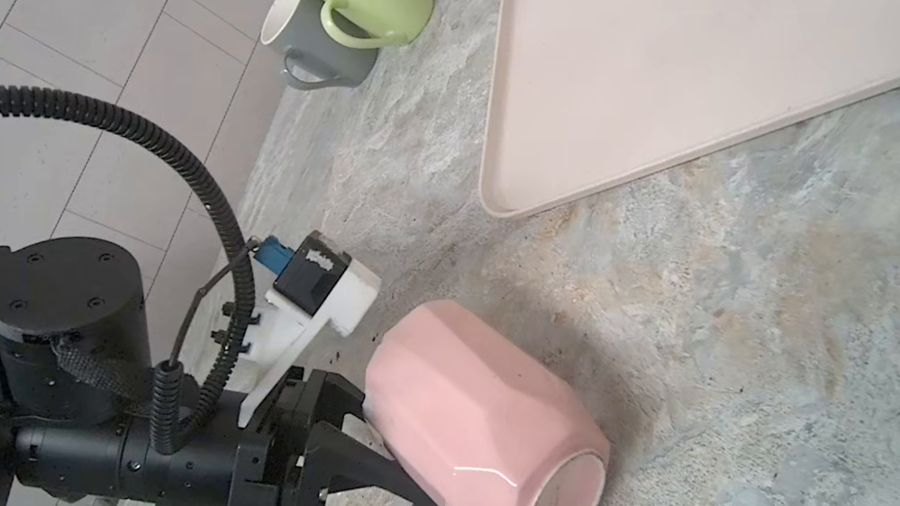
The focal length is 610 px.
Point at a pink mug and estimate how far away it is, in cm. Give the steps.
Position in the image: (495, 437)
Opposite edges: (414, 479), (559, 378)
Size in the image = √((559 - 414)² + (479 - 378)²) = 177 px
Real size ≈ 8.2 cm
Depth = focal length × real size / size in the image = 610 × 8.2 / 177 = 28.3 cm
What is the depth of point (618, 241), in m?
0.340
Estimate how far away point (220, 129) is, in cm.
85.7
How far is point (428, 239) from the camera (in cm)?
46.7
